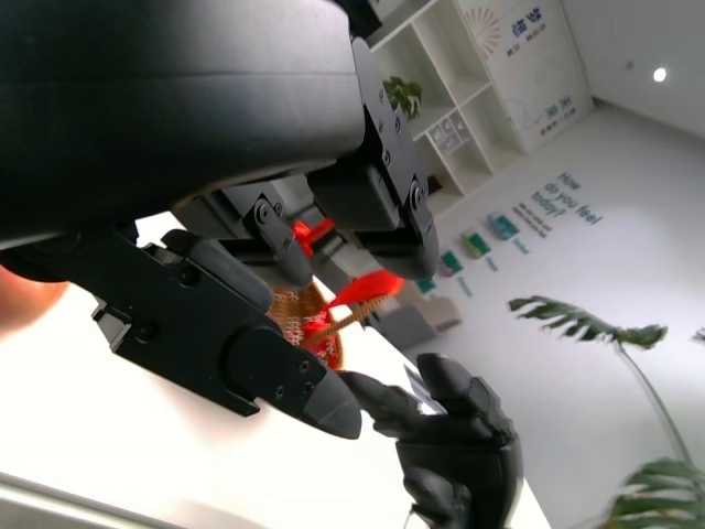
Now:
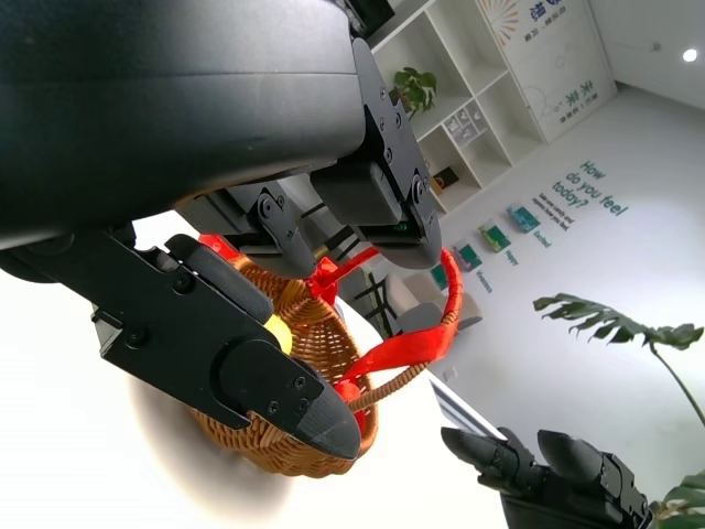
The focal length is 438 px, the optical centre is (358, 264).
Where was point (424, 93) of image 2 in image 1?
[410, 102]
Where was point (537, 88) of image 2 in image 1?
[518, 101]
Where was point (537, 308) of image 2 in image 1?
[512, 308]
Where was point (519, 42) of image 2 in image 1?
[501, 56]
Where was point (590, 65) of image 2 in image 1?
[569, 81]
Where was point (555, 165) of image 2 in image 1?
[535, 176]
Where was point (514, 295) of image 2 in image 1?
[493, 300]
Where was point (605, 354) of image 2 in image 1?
[578, 357]
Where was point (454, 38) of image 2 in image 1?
[439, 50]
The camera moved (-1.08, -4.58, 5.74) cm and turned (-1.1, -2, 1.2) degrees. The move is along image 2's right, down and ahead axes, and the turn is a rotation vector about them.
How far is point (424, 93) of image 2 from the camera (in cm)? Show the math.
Same point in image 1: (410, 102)
Lens distortion: small
Corrected for the turn = (410, 102) rotated by (1.1, 2, -1.2) degrees = (422, 90)
Shift in y = 90 − 93 = -3 px, too small to triangulate
Estimated depth ≈ 372.6 cm
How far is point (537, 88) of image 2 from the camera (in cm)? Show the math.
Same point in image 1: (518, 101)
Lens distortion: small
Corrected for the turn = (518, 101) rotated by (1.1, 2, -1.2) degrees = (533, 86)
Shift in x = 533 − 537 = -4 px, too small to triangulate
Estimated depth ≈ 353.1 cm
